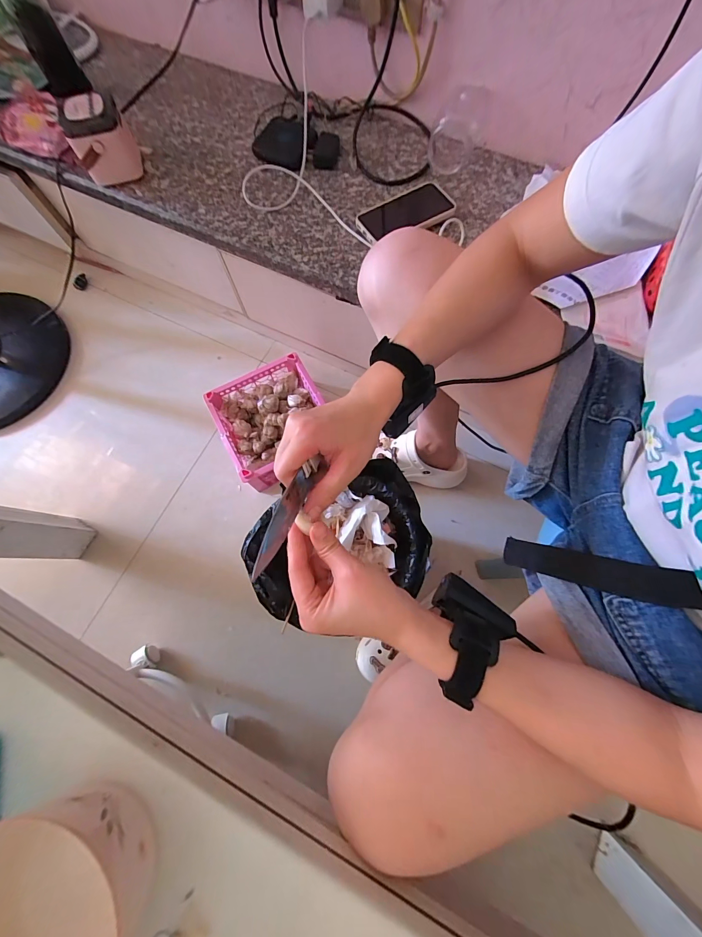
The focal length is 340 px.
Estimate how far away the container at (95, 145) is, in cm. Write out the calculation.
Edges: (76, 95), (125, 184)
True size ≈ 17.4 cm
Size in the image = √((125 − 76)² + (184 − 95)²) = 102 px
Distance from the camera = focal length × true size / size in the image = 340 × 17.4 / 102 = 58.0 cm
